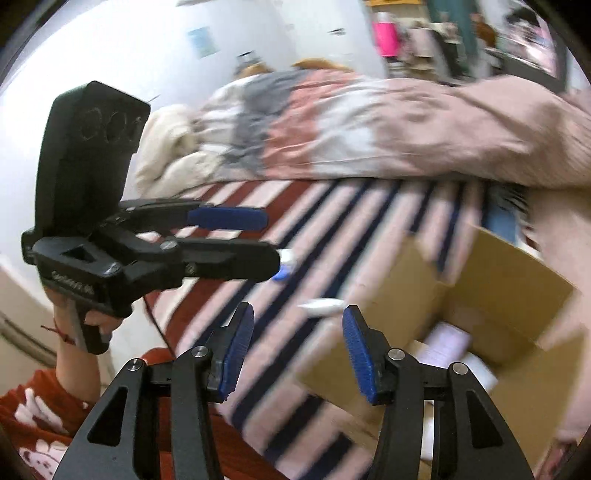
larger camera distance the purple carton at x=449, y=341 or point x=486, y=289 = the purple carton at x=449, y=341
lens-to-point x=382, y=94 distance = 17.0 inches
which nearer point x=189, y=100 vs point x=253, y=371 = point x=253, y=371
